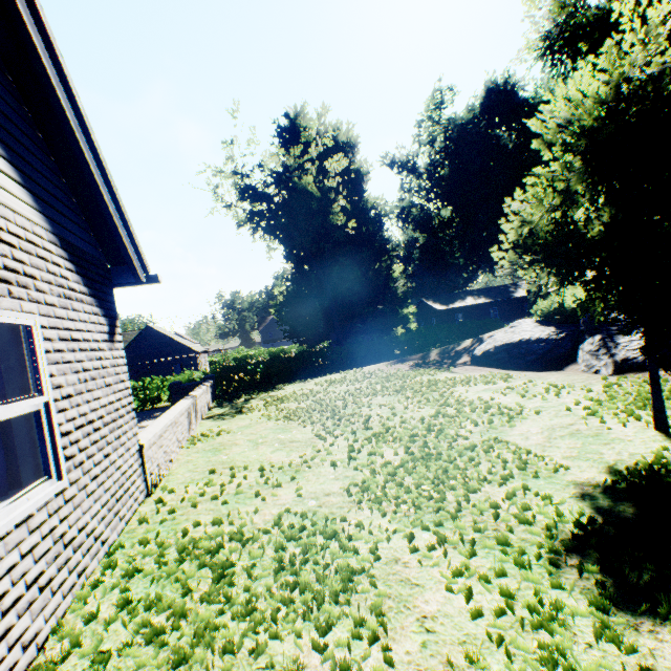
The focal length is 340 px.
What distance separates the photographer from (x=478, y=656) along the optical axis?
2010 mm

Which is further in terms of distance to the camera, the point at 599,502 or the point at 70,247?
the point at 70,247

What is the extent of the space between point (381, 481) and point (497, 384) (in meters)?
5.74

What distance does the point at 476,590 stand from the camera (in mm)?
2486

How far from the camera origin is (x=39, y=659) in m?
2.45

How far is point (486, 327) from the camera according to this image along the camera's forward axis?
28.0m

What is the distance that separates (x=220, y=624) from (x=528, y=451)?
161 inches

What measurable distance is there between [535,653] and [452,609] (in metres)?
0.53

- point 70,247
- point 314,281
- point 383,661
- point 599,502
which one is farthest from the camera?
point 314,281

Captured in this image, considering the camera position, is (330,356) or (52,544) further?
(330,356)

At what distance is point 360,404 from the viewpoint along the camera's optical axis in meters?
9.15

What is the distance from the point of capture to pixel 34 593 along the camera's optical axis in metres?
2.50

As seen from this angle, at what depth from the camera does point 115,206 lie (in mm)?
4496

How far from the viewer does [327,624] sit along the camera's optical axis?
227 cm

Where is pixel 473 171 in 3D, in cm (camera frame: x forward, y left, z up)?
(3653, -1501, 1787)

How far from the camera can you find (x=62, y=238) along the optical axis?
382cm

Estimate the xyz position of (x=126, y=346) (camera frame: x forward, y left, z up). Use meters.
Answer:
(41.91, 26.13, -1.38)

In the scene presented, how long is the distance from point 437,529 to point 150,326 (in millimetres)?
46520

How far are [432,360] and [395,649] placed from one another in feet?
46.3

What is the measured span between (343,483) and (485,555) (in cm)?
210

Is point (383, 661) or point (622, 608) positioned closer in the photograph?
point (383, 661)

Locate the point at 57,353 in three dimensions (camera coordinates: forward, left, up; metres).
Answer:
(3.33, 2.76, -0.18)

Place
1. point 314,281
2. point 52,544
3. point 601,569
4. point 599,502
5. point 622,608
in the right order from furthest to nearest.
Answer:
point 314,281 > point 599,502 > point 52,544 > point 601,569 > point 622,608
